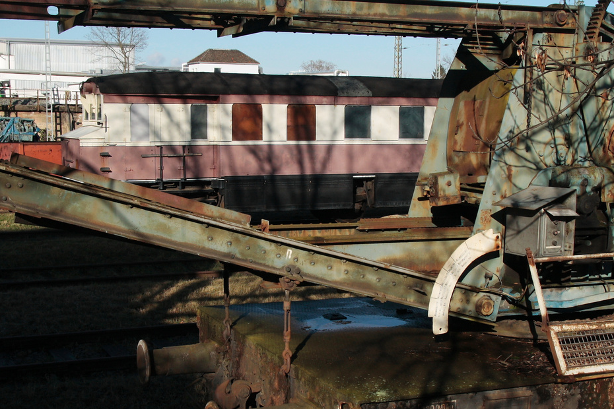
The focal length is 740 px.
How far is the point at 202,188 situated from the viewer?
16.9 metres

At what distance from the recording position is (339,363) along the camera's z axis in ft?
14.0

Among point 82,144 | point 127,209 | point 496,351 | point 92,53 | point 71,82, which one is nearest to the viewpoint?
point 127,209

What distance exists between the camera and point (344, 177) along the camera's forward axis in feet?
58.1

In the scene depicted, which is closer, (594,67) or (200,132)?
(594,67)

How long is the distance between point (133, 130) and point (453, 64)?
38.5 ft

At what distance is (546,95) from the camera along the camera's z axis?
489 centimetres

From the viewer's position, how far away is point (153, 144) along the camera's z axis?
16.6 metres

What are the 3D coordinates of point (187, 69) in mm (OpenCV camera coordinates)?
(-10571, -11841, 66412)

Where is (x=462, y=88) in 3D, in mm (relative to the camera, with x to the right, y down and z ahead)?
(1205, -893, 5844)

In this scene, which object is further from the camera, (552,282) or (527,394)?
(552,282)

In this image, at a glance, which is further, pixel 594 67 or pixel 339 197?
pixel 339 197

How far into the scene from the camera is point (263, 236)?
4.07 meters

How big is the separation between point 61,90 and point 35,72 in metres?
11.9

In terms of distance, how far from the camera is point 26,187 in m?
3.67

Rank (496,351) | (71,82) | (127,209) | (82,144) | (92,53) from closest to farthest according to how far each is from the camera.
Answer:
(127,209)
(496,351)
(82,144)
(71,82)
(92,53)

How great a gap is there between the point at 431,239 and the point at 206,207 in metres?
1.62

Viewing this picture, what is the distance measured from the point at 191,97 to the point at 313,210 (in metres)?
3.94

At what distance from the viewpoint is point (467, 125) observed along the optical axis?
572cm

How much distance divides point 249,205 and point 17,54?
212 feet

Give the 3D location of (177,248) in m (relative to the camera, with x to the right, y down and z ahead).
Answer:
(-0.68, 0.23, 3.91)

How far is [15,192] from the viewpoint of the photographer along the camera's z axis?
12.0 feet

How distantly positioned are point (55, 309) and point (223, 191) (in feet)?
25.0
